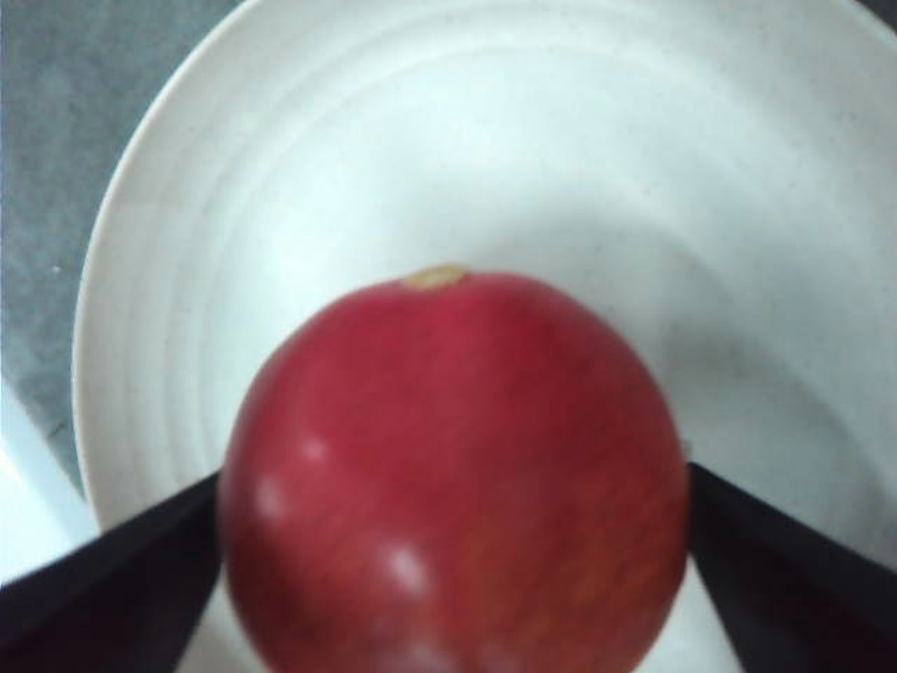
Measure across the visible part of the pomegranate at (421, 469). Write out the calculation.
Actual size: about 6.9 cm
Edge pixels: (223, 469), (686, 469)
Size in the image = 686 - 223 = 463 px
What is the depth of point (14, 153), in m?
0.191
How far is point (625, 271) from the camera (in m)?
0.134
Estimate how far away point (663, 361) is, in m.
0.134
